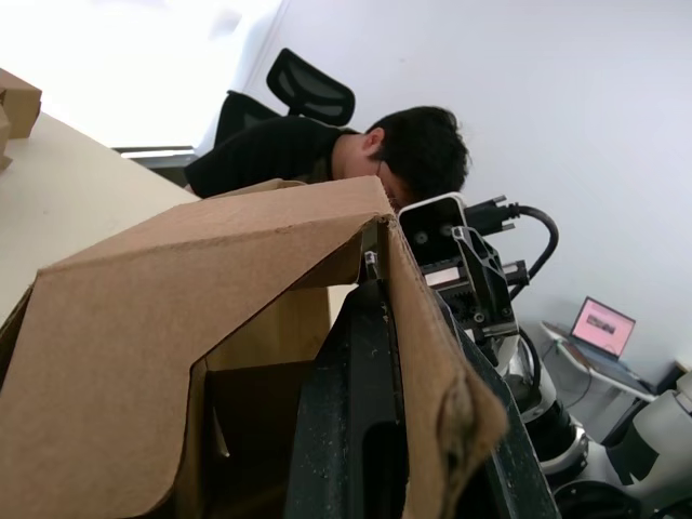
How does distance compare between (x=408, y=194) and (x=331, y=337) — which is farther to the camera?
(x=408, y=194)

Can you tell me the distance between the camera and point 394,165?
883 millimetres

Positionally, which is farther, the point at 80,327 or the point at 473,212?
the point at 473,212

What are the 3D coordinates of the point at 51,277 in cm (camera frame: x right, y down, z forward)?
(-5.6, 0.4, 7.9)

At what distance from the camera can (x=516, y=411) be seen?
0.210 feet

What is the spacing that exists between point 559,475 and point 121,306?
14.31 inches

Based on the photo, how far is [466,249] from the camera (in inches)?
8.53

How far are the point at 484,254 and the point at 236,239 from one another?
178mm

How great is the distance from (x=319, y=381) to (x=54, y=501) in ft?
0.145

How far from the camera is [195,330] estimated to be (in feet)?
0.219

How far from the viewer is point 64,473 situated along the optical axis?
0.065 meters

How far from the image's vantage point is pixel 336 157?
3.151ft

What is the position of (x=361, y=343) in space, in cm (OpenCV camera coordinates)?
(0.2, 1.3, 6.5)

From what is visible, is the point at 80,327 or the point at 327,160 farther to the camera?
the point at 327,160

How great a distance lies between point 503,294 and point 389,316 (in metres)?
0.164

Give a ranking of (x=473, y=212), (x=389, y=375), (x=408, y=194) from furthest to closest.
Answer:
(x=408, y=194) > (x=473, y=212) > (x=389, y=375)

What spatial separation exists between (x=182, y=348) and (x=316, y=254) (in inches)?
1.01

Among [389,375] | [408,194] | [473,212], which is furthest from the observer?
[408,194]

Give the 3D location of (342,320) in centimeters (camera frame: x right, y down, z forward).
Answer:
(-0.1, 1.0, 7.1)

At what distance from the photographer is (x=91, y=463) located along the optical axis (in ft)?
0.211

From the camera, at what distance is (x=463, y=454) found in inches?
2.16

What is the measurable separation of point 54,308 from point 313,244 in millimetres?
49

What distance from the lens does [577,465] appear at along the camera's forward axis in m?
0.326
